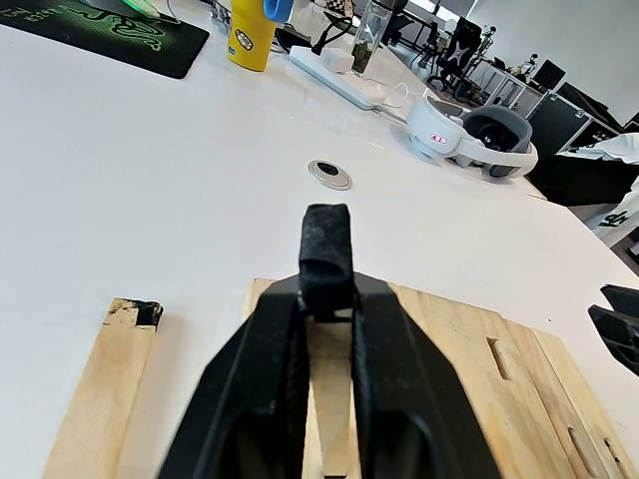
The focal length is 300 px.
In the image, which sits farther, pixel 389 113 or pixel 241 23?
pixel 389 113

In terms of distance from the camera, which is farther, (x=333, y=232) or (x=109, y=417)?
(x=109, y=417)

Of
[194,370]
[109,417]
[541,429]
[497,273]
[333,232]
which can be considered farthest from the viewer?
[497,273]

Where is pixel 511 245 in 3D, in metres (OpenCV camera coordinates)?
(0.272, -0.023, 0.445)

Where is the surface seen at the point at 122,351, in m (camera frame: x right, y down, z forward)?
(-0.100, 0.044, 0.149)

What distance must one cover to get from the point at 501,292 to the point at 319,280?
0.342m

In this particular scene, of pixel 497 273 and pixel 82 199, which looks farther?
pixel 497 273

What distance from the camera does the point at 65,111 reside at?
0.272 metres

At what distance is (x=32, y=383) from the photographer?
0.446 ft

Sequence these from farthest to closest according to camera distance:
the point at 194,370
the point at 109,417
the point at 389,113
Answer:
the point at 389,113, the point at 194,370, the point at 109,417

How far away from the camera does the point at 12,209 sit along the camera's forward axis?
190 mm

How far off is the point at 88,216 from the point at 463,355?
11.11 inches

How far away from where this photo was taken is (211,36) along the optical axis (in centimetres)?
58.5

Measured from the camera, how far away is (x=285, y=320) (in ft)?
0.236

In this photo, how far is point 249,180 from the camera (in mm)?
309

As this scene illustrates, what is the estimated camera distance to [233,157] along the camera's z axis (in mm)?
326

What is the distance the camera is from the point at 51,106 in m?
0.270

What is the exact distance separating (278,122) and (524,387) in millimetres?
419

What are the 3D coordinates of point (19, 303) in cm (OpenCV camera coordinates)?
(-15.8, 2.2, 15.5)

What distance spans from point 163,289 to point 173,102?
277 mm

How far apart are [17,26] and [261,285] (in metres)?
0.462

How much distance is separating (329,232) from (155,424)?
0.135m

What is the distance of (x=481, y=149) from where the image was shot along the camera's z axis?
54.3 centimetres
